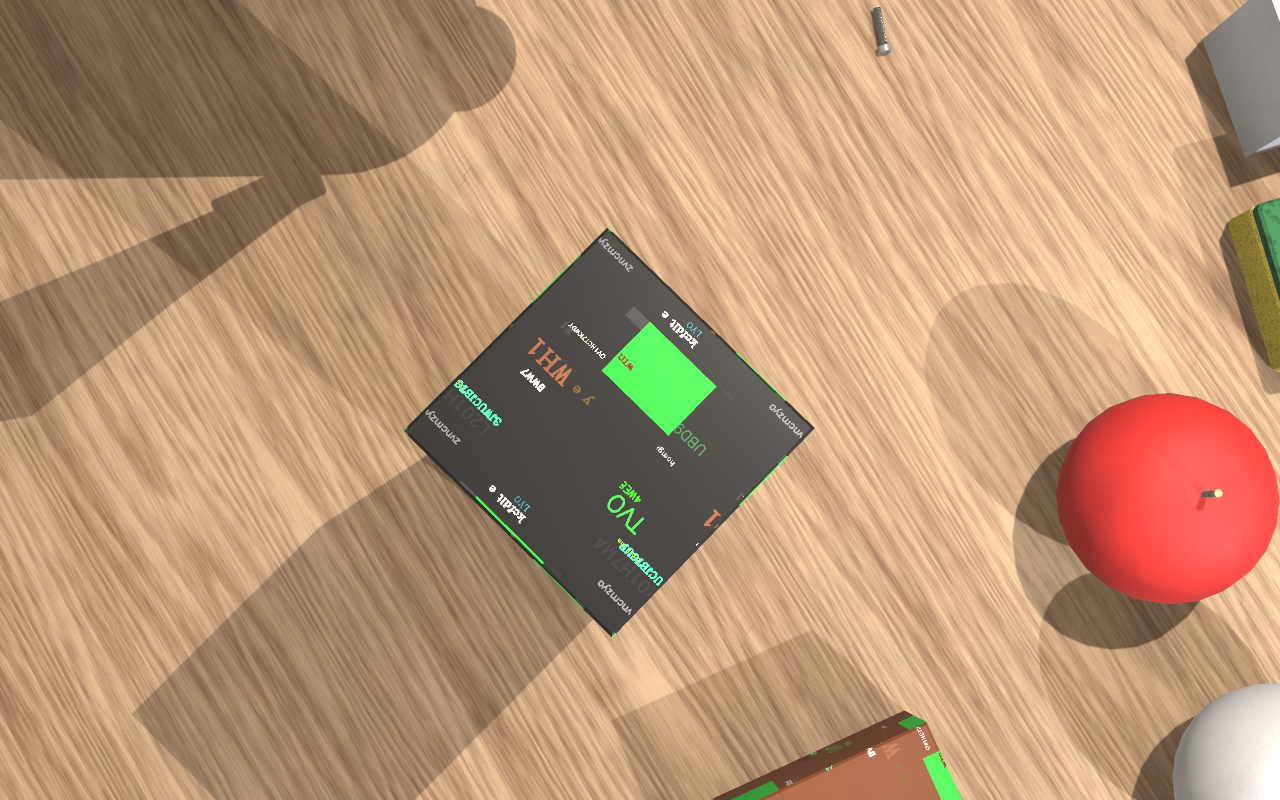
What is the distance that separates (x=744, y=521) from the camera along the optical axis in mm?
525

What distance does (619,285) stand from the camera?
347 mm

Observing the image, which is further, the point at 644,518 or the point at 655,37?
the point at 655,37

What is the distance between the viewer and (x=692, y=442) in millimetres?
344

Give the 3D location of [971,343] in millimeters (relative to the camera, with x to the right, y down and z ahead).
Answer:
(119, -20, 534)

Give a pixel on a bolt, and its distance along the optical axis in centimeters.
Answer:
(881, 32), 54.1 centimeters

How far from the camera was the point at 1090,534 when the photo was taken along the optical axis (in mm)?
482

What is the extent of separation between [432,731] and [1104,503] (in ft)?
0.782

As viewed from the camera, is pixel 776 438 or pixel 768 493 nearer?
pixel 776 438

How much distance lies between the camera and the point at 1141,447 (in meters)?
0.473

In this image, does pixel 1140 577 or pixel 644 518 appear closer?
pixel 644 518

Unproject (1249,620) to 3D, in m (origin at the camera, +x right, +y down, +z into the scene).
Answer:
(0.216, 0.078, 0.527)

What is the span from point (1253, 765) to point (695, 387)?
0.244 meters

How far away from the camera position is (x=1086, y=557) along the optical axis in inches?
19.32

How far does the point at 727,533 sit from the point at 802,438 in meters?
0.183

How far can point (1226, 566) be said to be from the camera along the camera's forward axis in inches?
18.56

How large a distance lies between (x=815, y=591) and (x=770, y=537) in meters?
0.025

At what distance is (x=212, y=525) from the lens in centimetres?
51.9
